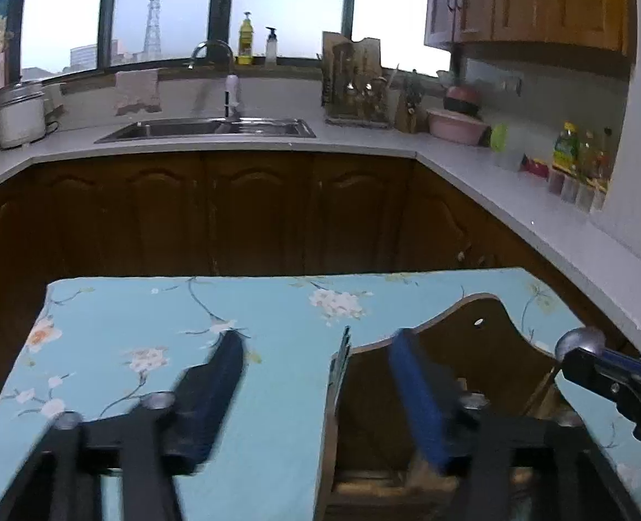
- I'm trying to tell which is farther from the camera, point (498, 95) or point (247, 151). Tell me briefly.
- Between point (498, 95) and point (247, 151), the object deeper in the scene is point (498, 95).
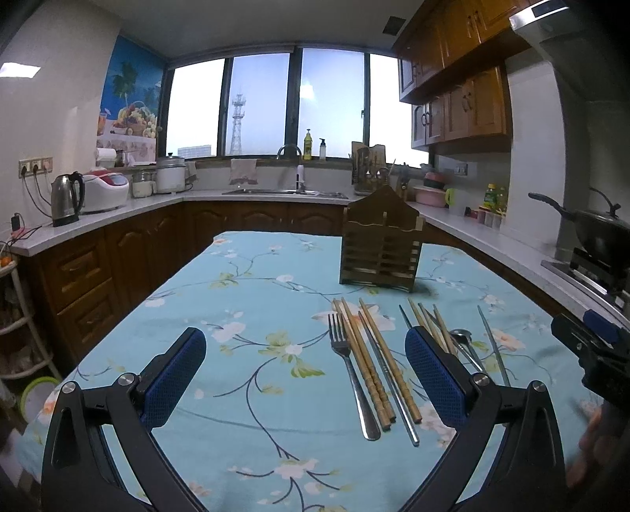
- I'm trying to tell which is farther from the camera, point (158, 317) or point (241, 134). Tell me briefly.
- Between point (158, 317) and point (241, 134), the object deeper in the scene is point (241, 134).
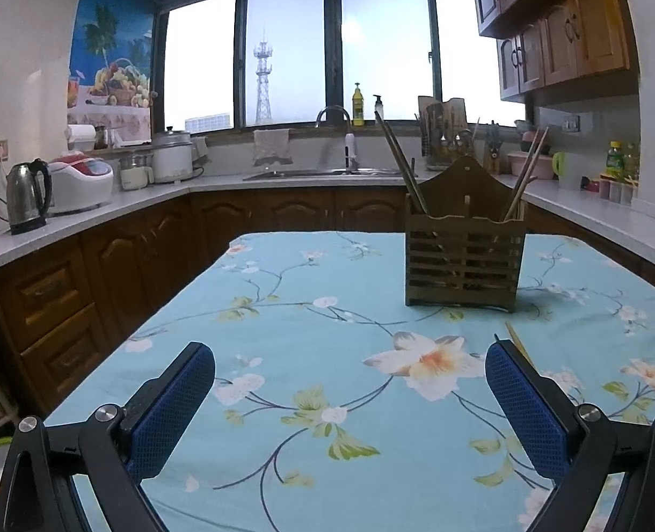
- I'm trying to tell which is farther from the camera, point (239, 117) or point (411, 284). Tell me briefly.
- Between point (239, 117) and point (411, 284), the object deeper in the scene is point (239, 117).
